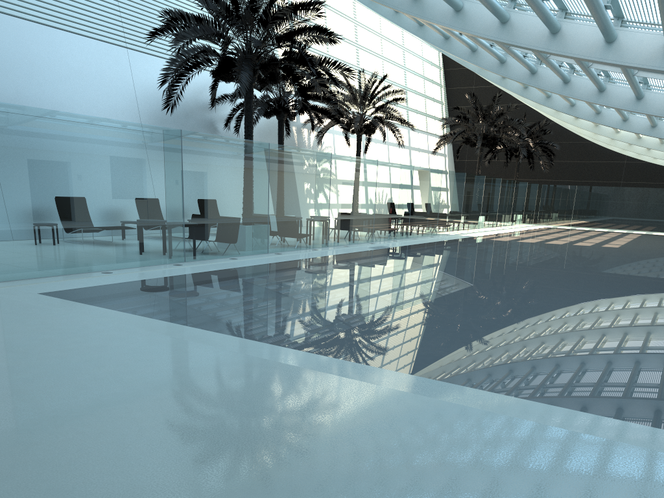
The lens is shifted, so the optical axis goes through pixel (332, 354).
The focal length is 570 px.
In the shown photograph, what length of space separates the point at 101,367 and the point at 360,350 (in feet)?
8.48

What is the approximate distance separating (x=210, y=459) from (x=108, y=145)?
27.9 ft

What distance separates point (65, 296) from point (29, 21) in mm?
11770

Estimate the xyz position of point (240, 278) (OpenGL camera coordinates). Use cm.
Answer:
(-171, 141, -1054)

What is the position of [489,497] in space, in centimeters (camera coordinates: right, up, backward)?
(87, -79, -312)

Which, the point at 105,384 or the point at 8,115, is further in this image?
the point at 8,115

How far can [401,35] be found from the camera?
1384 inches

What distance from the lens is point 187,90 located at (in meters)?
20.0

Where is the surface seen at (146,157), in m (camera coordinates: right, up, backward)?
(-3.51, 3.74, -10.73)

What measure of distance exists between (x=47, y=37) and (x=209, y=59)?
5.27m

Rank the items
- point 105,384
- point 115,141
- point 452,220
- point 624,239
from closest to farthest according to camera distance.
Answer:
point 105,384
point 115,141
point 452,220
point 624,239

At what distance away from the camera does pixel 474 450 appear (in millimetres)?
3682

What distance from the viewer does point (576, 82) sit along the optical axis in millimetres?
15233

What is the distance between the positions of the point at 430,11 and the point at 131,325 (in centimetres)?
880

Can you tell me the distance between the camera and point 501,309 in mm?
8678

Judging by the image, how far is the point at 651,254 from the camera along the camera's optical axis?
64.7 ft

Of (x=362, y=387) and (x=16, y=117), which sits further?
(x=16, y=117)

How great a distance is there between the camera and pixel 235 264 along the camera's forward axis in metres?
12.3

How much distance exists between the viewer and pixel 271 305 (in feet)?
26.9

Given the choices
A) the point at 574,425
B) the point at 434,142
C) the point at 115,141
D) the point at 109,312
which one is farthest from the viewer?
the point at 434,142

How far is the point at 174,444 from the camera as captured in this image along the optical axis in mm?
3585

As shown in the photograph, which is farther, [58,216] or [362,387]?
[58,216]

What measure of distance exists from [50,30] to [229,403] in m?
16.5
